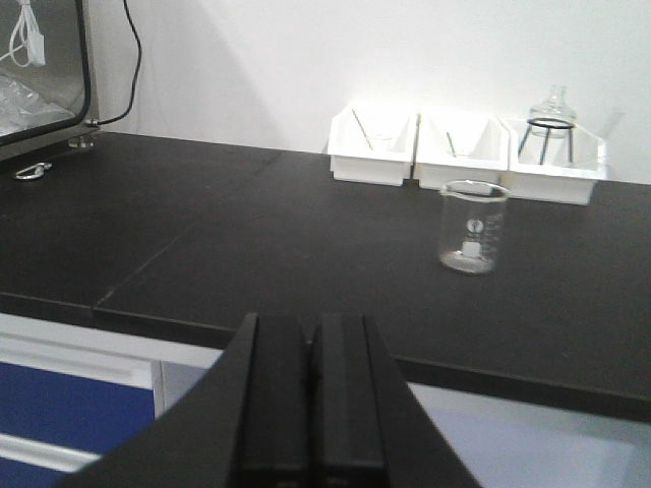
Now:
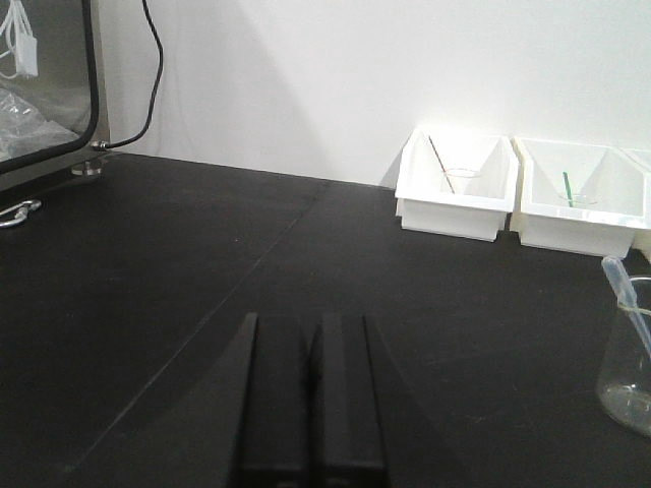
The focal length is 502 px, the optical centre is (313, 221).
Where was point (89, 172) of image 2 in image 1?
[82, 145]
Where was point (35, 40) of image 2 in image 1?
[42, 36]
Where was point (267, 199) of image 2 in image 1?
[230, 162]
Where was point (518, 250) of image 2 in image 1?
[418, 191]
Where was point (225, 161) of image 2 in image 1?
[195, 136]
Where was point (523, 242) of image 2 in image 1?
[421, 186]
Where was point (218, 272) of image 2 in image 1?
[195, 204]
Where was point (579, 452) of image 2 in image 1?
[417, 278]
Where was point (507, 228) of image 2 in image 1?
[411, 177]
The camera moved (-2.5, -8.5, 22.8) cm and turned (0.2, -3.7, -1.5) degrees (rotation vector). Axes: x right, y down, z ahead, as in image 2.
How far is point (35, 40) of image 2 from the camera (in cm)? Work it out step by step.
Match in image 1: (42, 36)
Lens distortion: small
With the camera's turn undone = (42, 36) rotated by (-0.2, 3.7, 1.5) degrees = (87, 37)
Parallax in x = 87 − 35 = 52 px
Pixels from centre = 87 − 313 = -226 px
Depth = (focal length × move right − pixels from centre × move ahead) ÷ parallax = (502 × (-2.5) − (-226) × 22.8) ÷ 52 = (-1255 − (-5152.8)) ÷ 52 = 3897.8 ÷ 52 = 75.0 cm
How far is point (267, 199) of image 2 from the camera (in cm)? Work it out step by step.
Match in image 1: (230, 162)
Lens distortion: small
With the camera's turn undone = (230, 162) rotated by (-0.2, 3.7, 1.5) degrees = (265, 163)
Parallax in y = 163 − 199 = -36 px
Pixels from centre = 163 − 221 = -58 px
Depth = (focal length × move down − pixels from centre × move ahead) ÷ parallax = (502 × (-8.5) − (-58) × 22.8) ÷ (-36) = (-4267 − (-1322.4)) ÷ (-36) = -2944.6 ÷ (-36) = 81.8 cm
